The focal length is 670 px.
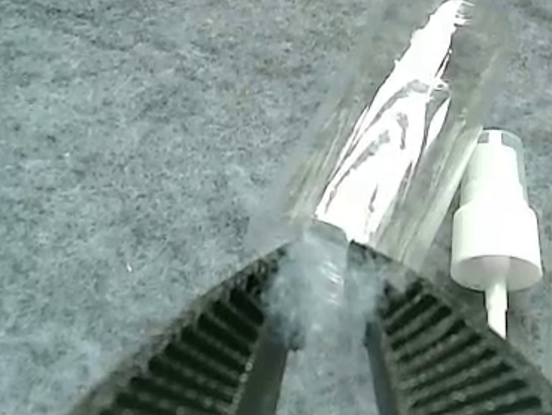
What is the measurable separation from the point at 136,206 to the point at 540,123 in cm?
12.3

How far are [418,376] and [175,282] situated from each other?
0.332 feet

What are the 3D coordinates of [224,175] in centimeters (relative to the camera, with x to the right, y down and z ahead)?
(-1.5, -0.9, 19.7)

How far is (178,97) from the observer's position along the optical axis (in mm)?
209

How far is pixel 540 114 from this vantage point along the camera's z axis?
0.201 metres

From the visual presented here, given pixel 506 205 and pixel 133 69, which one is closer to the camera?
pixel 506 205

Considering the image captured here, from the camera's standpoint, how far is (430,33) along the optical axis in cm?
16.4

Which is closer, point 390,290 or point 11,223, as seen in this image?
point 390,290

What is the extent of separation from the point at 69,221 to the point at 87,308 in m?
0.026

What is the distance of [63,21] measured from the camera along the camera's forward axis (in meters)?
0.223

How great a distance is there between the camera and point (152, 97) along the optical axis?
21.0 cm

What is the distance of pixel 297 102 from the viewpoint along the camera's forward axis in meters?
0.207

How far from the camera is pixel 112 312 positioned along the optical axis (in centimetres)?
18.3

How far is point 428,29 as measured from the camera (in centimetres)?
16.5

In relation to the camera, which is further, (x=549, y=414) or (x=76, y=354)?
(x=76, y=354)

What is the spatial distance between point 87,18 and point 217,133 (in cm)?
6.2

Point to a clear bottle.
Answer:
(391,114)

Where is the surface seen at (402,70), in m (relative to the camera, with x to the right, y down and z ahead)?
(0.030, -0.033, 0.159)
